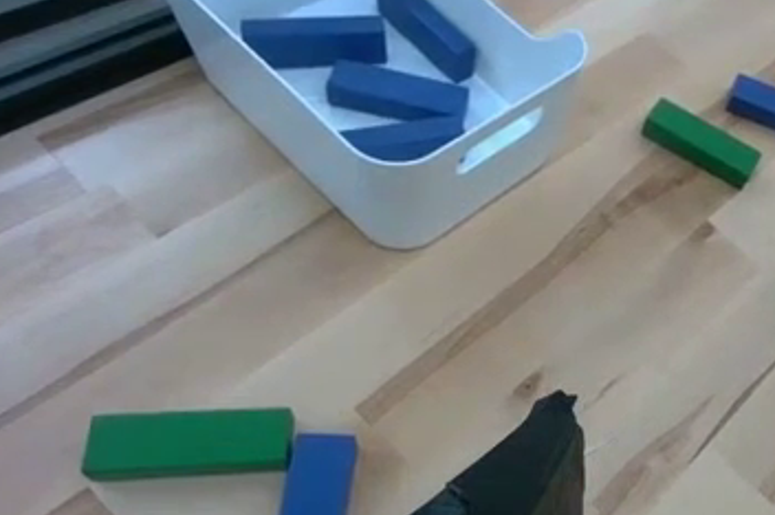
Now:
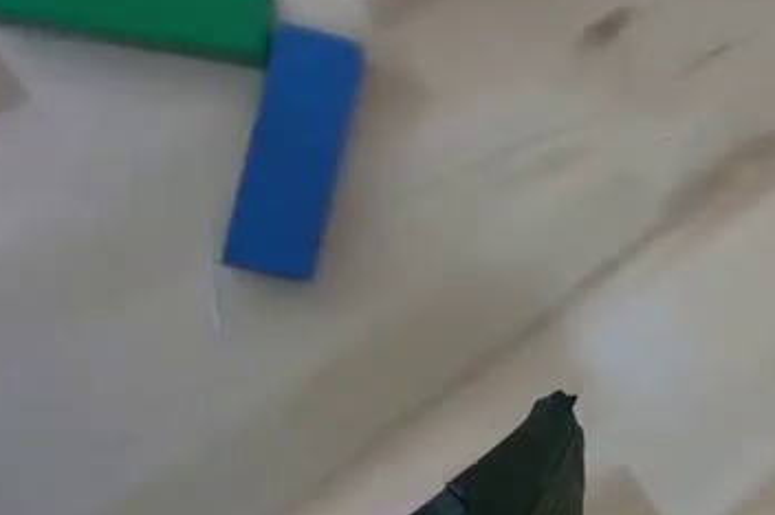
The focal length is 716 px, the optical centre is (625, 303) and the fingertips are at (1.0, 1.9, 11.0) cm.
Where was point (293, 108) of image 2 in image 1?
[310, 488]
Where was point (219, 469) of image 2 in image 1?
out of view
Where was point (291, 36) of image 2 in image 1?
[306, 441]
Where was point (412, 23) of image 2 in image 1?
[389, 414]
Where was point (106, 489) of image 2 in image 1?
out of view
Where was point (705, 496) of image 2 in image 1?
out of view
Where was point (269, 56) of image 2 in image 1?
[290, 459]
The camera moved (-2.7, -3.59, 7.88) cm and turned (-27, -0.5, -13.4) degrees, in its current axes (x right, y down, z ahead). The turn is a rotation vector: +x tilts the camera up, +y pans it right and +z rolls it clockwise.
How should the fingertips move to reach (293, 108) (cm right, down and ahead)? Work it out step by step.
Same point in image 1: (310, 488)
Lens distortion: too large to triangulate
Depth ≈ 21.1 cm
Right of the camera = (x − centre x) × depth / focal length = (293 − 625) × 21.1 / 716 = -9.8 cm
Down from the camera = (y − centre y) × depth / focal length = (108 − 303) × 21.1 / 716 = -5.7 cm
From the fingertips = (right, down, depth) − fingertips = (-9.8, -5.7, 21.1) − (1.0, 1.9, 11.0) = (-10.8, -7.6, 10.1) cm
Is that point where the fingertips would close? no
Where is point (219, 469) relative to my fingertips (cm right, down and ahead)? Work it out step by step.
Same point in image 1: out of view, so can't triangulate
Depth ≈ 22.0 cm
Right of the camera ≈ -12.6 cm
Down from the camera ≈ 5.2 cm
From the fingertips = (right, down, depth) − fingertips = (-12.6, 5.2, 22.0) − (1.0, 1.9, 11.0) = (-13.6, 3.3, 11.0) cm
Is that point where the fingertips would close? no
